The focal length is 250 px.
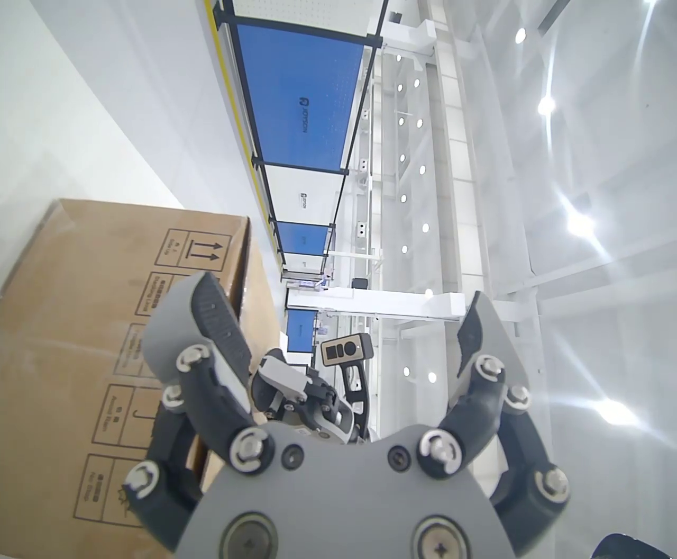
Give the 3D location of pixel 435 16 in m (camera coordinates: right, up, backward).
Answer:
(2.253, 6.635, -5.877)

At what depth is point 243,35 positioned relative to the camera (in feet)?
5.667

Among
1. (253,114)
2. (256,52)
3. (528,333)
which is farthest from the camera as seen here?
(528,333)

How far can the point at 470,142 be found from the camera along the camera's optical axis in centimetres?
547.8

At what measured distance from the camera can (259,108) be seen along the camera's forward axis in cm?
230.7

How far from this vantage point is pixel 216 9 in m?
1.570

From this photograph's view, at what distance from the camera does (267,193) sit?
11.732 ft

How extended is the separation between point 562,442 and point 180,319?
17.174ft

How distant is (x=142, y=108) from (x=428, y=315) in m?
5.469

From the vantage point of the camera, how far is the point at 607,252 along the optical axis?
311.5 cm

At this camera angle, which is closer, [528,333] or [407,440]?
[407,440]

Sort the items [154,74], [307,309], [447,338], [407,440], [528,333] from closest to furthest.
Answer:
1. [407,440]
2. [154,74]
3. [528,333]
4. [447,338]
5. [307,309]

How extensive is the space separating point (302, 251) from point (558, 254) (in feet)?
14.709

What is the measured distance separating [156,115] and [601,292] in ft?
16.185

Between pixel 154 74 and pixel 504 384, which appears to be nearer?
pixel 504 384

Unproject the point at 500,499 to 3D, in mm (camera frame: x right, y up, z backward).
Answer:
(41, -58, -62)

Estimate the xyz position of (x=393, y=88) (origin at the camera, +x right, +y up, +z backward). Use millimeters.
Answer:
(1500, 6051, -7790)

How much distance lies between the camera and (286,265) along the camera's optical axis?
6001 millimetres

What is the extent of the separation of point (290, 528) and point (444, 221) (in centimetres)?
623.3

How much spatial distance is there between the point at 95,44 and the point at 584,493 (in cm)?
599.5

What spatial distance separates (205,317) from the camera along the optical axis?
86 mm

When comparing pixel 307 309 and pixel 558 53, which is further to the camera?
pixel 307 309

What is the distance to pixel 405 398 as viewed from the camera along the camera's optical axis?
6.227 meters
